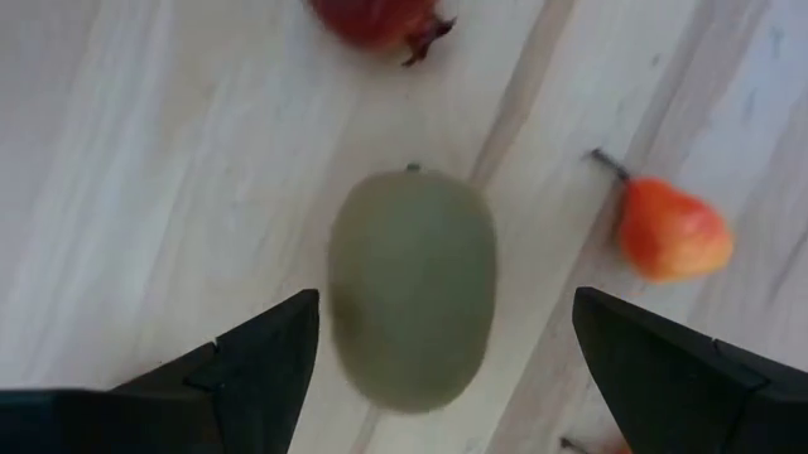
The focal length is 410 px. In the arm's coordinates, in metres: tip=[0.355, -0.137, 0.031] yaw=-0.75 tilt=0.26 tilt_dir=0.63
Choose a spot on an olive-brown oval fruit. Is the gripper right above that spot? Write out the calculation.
Olive-brown oval fruit: at (413, 289)
Spot straight below the gripper: (444, 302)
Error right in the image: about -0.009 m
Error up in the image: about 0.007 m
Image right, in the arm's axes = (cos(yaw), sin(yaw)) = (cos(-0.75), sin(-0.75)) = (0.732, -0.682)
Image up, in the arm's axes = (-sin(yaw), cos(yaw)) = (0.682, 0.732)
Move = error right * image right + error up * image up = -0.009 * (0.732, -0.682) + 0.007 * (0.682, 0.732) = (-0.002, 0.011) m
Goal = tip + move = (0.355, -0.137) + (-0.002, 0.011) = (0.353, -0.126) m
Distance to move = sqrt((-0.002)^2 + 0.011^2) = 0.011 m
Lined up (within 0.02 m)? 0.011 < 0.02, so yes
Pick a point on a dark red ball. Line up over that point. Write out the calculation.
Dark red ball: at (376, 20)
Spot straight below the gripper: (444, 302)
Error right in the image: about -0.017 m
Error up in the image: about 0.074 m
Image right, in the arm's axes = (cos(yaw), sin(yaw)) = (cos(-0.75), sin(-0.75)) = (0.732, -0.682)
Image up, in the arm's axes = (-sin(yaw), cos(yaw)) = (0.682, 0.732)
Move = error right * image right + error up * image up = -0.017 * (0.732, -0.682) + 0.074 * (0.682, 0.732) = (0.038, 0.066) m
Goal = tip + move = (0.355, -0.137) + (0.038, 0.066) = (0.393, -0.071) m
Distance to move = sqrt(0.038^2 + 0.066^2) = 0.076 m
Lined up before moving (within 0.02 m)? 0.076 >= 0.02, so no
